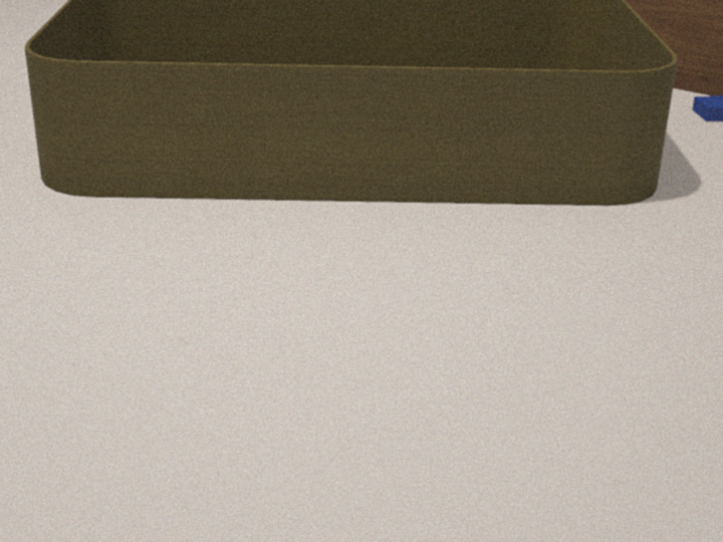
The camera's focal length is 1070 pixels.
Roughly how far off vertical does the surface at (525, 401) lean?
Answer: ~90 degrees
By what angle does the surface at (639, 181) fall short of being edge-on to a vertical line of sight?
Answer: ~0 degrees
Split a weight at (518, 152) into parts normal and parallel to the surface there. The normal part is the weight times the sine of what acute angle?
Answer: ~0 degrees
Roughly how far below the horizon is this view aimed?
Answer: ~27 degrees
